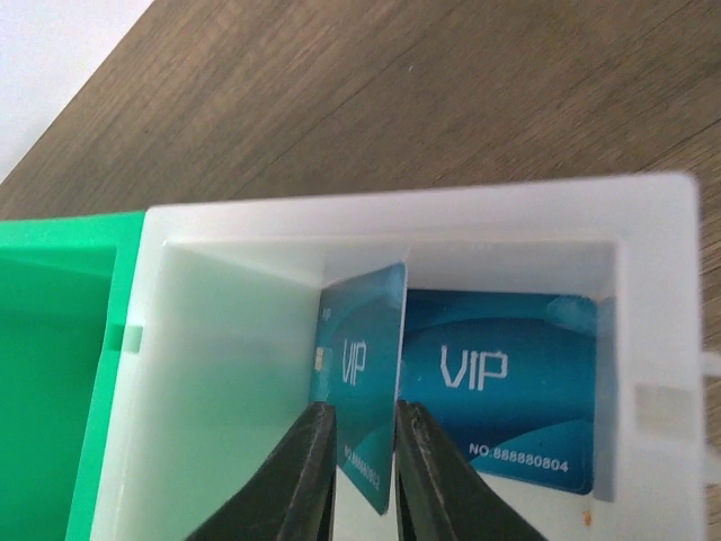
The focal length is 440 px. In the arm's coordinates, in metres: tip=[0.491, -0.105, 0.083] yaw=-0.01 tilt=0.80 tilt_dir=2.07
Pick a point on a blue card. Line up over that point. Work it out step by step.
Blue card: pixel (499, 365)
Where the gripper would land: (436, 413)
Gap right in the picture ~ 0.021 m
Gap up in the picture ~ 0.014 m
Picture right, in the arm's axes = (cos(yaw), sin(yaw)) = (cos(-0.01), sin(-0.01)) = (1.000, -0.010)
Picture up, in the arm's axes = (-sin(yaw), cos(yaw)) = (0.010, 1.000)
Move = gap right * picture right + gap up * picture up = 0.021 * (1.000, -0.010) + 0.014 * (0.010, 1.000) = (0.021, 0.014) m
Target = tip + move = (0.491, -0.105) + (0.021, 0.014) = (0.512, -0.091) m
Distance to move = sqrt(0.021**2 + 0.014**2) = 0.025 m
Already lined up (within 0.02 m)? 0.025 >= 0.02, so no
